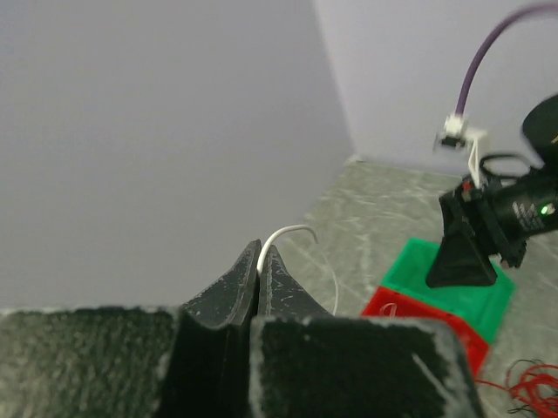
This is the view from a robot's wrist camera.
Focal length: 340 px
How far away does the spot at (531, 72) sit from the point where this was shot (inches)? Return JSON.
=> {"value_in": 24.3}
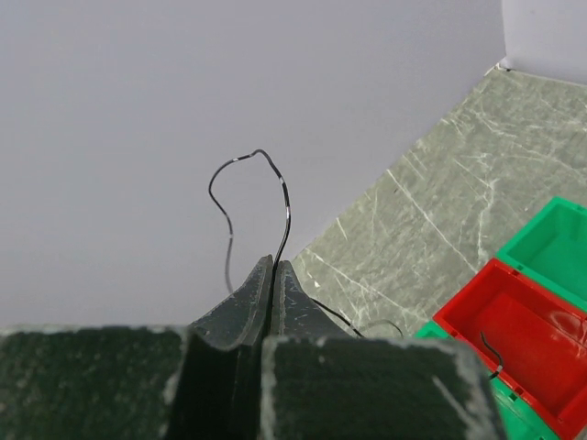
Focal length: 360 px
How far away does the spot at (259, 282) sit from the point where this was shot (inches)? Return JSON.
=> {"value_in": 4.4}
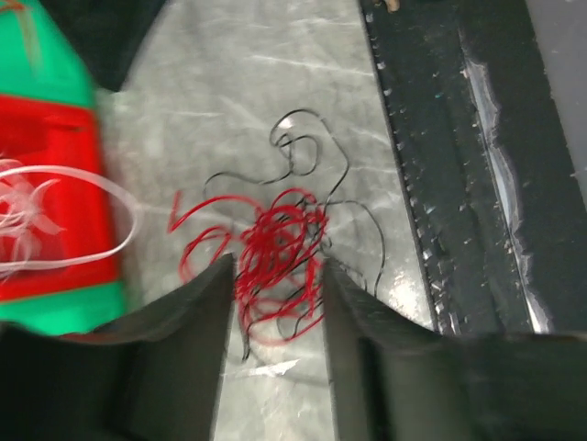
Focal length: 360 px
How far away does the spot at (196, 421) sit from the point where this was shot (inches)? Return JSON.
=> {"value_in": 3.6}
